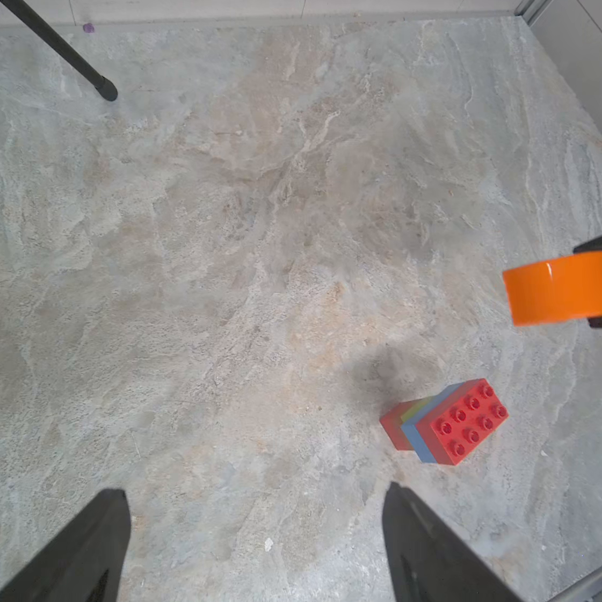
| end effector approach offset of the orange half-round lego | 119 millimetres |
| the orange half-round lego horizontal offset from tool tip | 173 millimetres right |
